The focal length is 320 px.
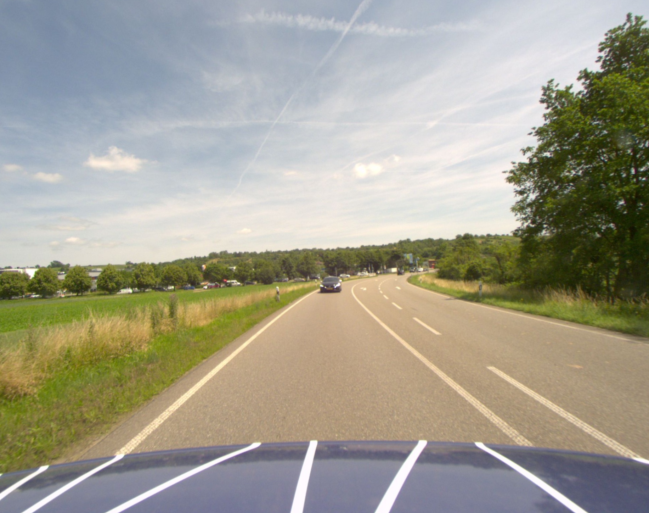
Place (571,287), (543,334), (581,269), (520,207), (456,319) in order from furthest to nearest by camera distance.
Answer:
(520,207)
(571,287)
(581,269)
(456,319)
(543,334)

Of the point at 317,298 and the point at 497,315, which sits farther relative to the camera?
the point at 317,298

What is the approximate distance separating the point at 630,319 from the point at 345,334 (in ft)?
26.8

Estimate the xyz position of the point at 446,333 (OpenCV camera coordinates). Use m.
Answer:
(3.27, 2.11, 8.69)

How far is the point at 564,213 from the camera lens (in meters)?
16.2

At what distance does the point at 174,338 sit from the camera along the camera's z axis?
26.0 feet

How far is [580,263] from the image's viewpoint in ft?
62.2

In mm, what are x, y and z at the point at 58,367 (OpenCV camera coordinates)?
(-4511, 1876, 5169)

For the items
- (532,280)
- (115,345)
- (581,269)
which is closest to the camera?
(115,345)

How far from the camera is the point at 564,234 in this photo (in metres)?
16.9

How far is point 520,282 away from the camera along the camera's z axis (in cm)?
3142

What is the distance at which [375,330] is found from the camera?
31.1 feet

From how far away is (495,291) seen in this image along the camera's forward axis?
21631mm

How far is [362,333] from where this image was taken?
29.5 ft

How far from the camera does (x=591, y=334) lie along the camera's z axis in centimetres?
829

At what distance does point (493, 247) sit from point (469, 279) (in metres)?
7.88

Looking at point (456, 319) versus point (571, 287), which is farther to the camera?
point (571, 287)

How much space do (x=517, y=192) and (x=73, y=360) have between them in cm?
2318

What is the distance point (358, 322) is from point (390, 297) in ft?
35.3

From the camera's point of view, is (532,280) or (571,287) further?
(532,280)

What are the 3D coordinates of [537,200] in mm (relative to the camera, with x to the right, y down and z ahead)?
(12500, -3239, 19796)

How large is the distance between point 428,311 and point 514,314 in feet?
10.3

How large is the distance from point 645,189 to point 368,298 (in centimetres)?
1425
